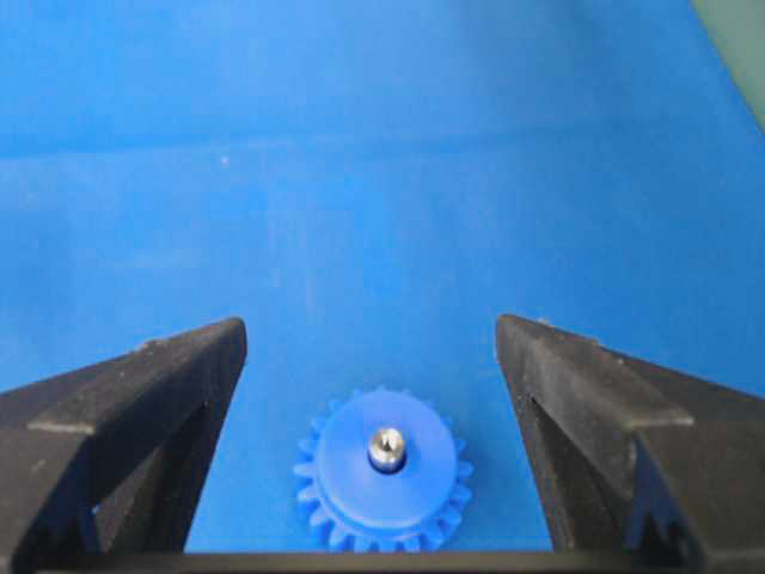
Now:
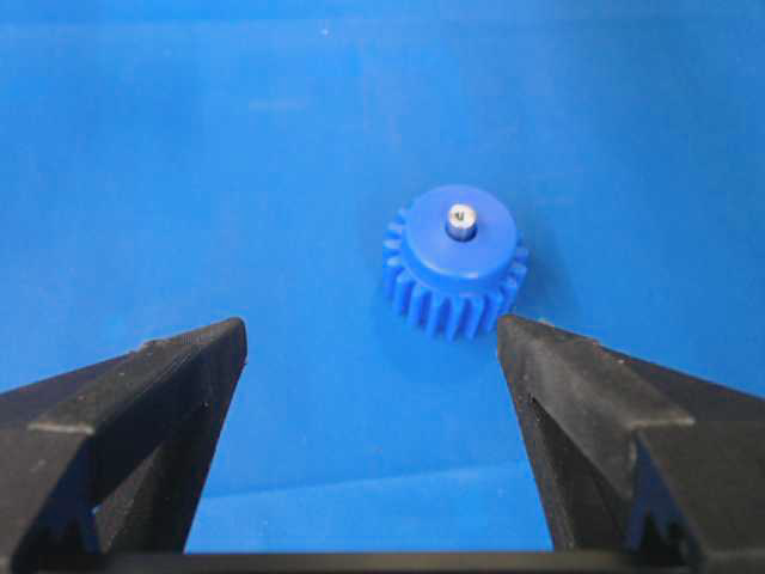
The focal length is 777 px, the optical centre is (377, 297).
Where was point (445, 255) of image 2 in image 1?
[368, 496]
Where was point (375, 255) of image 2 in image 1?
[289, 462]
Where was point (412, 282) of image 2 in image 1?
[332, 521]
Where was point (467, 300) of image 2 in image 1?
[401, 543]
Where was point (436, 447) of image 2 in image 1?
out of view
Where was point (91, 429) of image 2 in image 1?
on the gripper
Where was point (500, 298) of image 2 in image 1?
[440, 537]
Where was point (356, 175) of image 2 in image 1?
[264, 352]
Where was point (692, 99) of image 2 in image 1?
[652, 224]
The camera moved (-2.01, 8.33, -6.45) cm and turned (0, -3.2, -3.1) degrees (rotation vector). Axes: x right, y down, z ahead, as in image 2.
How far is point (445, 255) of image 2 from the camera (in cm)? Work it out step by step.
Same point in image 1: (368, 496)
Lens distortion: small
Corrected for the turn = (368, 496) rotated by (0, 3.2, 3.1) degrees = (401, 497)
Disparity in y = 497 - 255 = 242 px
Pixels from centre = 497 - 297 = 200 px
Depth = (focal length · move down - pixels from centre · move ahead) / disparity = (777 · 8.33 - 200 · (-6.45)) / 242 = (6472.41 - (-1290)) / 242 = 7762.41 / 242 = 32.1 cm
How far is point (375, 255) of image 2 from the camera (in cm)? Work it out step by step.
Same point in image 1: (289, 462)
Lens distortion: small
Corrected for the turn = (289, 462) rotated by (0, 3.2, 3.1) degrees = (324, 457)
Disparity in y = 457 - 255 = 202 px
Pixels from centre = 457 - 297 = 160 px
Depth = (focal length · move down - pixels from centre · move ahead) / disparity = (777 · 8.33 - 160 · (-6.45)) / 202 = (6472.41 - (-1032)) / 202 = 7504.41 / 202 = 37.2 cm
